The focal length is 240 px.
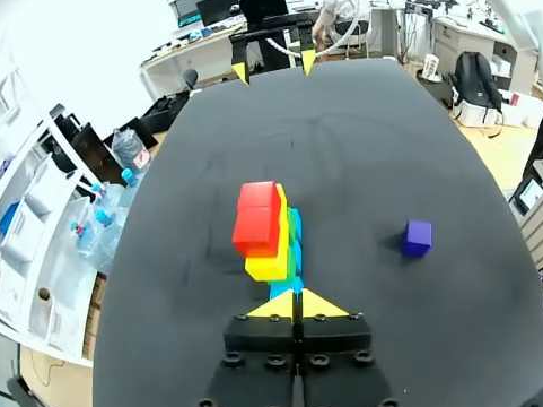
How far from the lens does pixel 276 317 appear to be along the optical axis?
0.283ft

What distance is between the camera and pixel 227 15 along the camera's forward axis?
213.4cm

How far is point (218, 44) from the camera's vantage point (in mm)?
2590

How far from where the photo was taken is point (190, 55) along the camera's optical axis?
268.8cm

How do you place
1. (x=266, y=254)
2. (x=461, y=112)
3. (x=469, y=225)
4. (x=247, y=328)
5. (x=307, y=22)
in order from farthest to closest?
(x=461, y=112) → (x=307, y=22) → (x=469, y=225) → (x=266, y=254) → (x=247, y=328)

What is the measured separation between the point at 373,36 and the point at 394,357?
3.226 meters

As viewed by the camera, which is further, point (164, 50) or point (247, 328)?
point (164, 50)

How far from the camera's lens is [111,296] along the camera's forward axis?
31.8cm

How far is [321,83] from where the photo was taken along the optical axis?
55.3cm

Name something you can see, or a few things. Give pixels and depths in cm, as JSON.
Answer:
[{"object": "purple cube", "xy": [415, 236], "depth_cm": 22.8}]

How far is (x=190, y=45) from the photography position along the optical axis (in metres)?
1.991

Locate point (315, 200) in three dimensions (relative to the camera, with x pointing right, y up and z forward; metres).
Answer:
(0.062, 0.004, 0.334)

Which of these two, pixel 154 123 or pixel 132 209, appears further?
pixel 154 123

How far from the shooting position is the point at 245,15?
0.281m

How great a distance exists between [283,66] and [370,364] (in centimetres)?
259.7

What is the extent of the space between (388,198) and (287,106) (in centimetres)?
32.7

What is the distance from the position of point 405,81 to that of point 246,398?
67.0cm

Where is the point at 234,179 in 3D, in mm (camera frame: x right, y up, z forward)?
(-64, 41, 404)
